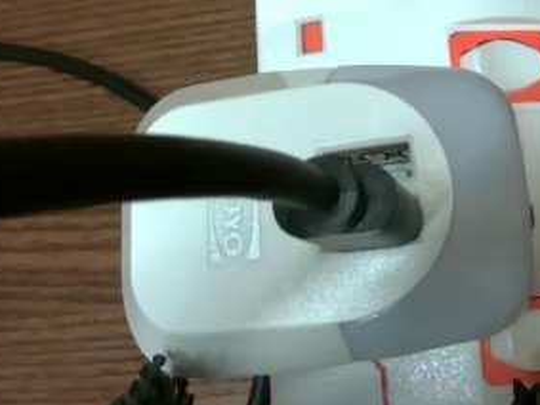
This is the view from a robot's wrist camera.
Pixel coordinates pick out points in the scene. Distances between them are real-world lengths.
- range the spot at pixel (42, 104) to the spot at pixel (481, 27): 0.128 m
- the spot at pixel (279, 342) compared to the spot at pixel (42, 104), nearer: the spot at pixel (279, 342)
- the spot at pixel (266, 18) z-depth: 0.139 m
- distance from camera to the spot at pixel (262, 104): 0.098 m
